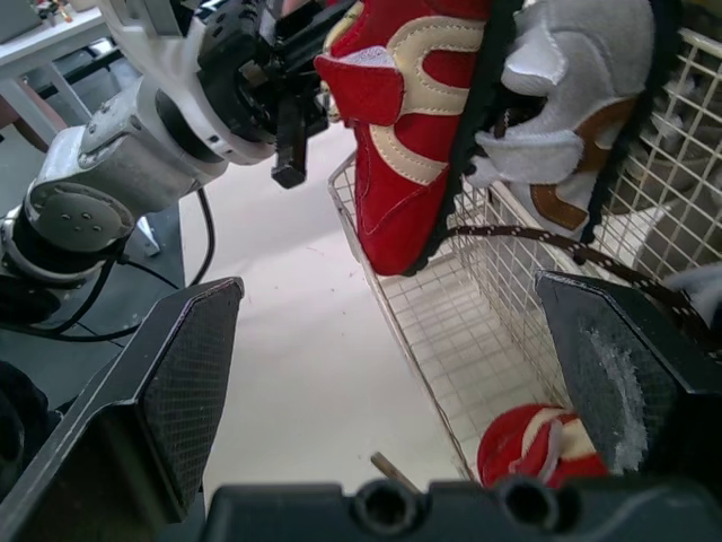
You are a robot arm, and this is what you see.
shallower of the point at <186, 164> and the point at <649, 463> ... point at <649, 463>
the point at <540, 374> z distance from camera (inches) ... 11.6
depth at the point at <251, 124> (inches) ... 7.4
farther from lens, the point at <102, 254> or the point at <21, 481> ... point at <102, 254>
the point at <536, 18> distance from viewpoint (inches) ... 4.9
